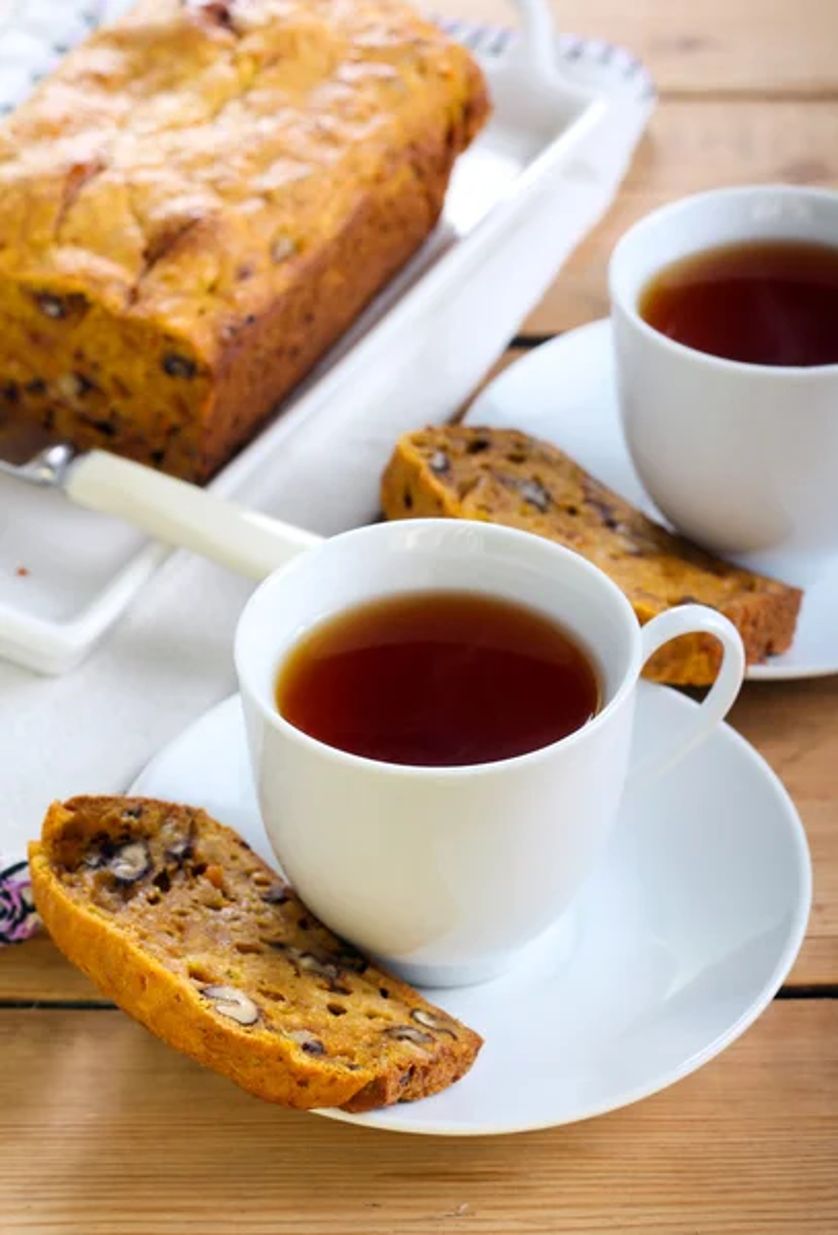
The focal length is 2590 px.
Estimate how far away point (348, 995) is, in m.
0.523
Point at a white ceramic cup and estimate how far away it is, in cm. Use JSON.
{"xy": [470, 820], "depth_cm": 50.4}
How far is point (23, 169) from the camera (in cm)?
71.0
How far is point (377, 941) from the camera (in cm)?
53.4
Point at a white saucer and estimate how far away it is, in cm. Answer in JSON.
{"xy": [614, 943], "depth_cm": 54.9}
